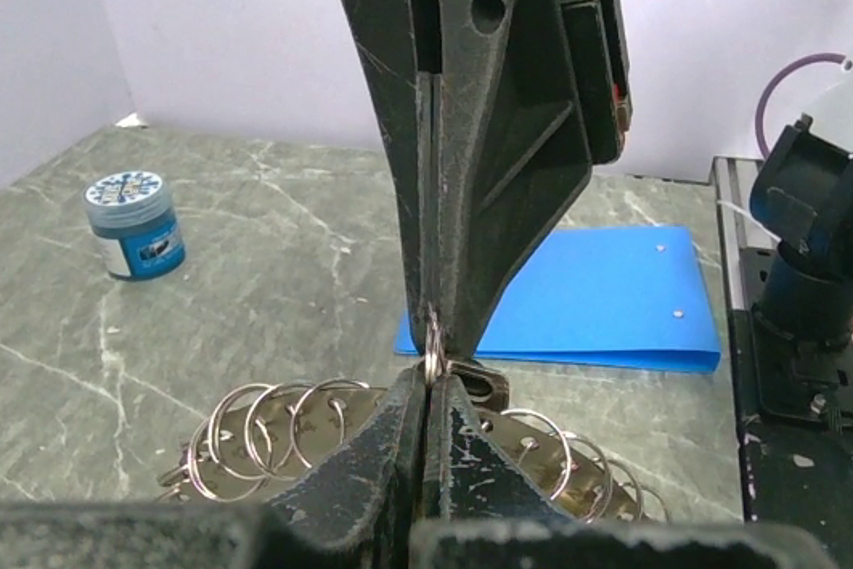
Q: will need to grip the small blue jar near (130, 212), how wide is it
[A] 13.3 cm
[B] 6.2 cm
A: B
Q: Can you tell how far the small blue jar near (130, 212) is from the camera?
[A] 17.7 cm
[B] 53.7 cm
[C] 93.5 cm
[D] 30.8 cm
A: B
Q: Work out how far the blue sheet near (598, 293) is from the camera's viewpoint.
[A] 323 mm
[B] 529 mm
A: B
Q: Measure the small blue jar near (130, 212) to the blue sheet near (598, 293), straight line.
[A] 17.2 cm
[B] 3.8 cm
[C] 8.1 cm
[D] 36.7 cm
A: D
